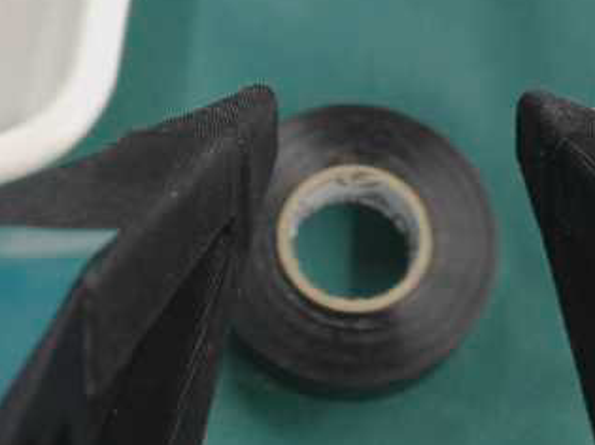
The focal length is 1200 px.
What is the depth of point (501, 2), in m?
0.339
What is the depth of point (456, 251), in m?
0.284
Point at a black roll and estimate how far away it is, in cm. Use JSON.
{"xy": [354, 346], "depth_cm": 27.1}
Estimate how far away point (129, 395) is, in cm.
12.9
